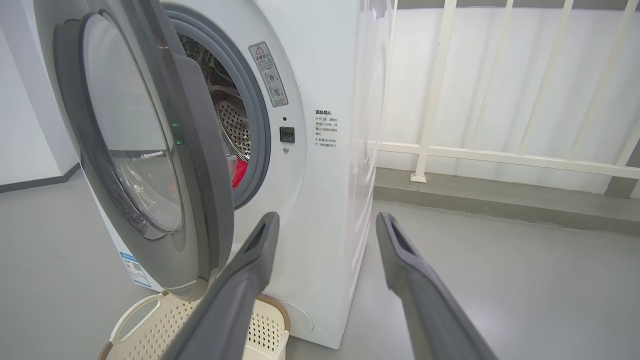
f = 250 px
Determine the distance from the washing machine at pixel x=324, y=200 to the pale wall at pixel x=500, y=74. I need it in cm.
98.4 cm

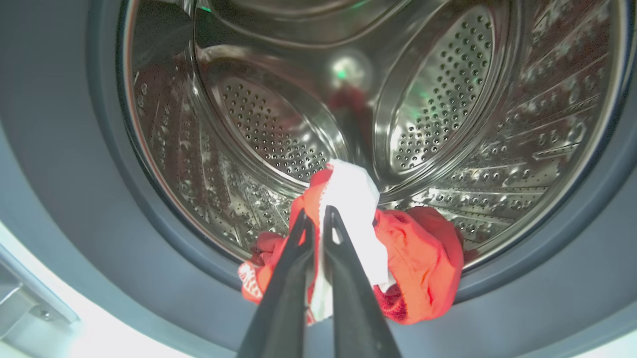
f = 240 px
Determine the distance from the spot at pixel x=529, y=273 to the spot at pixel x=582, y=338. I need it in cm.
4.2 cm

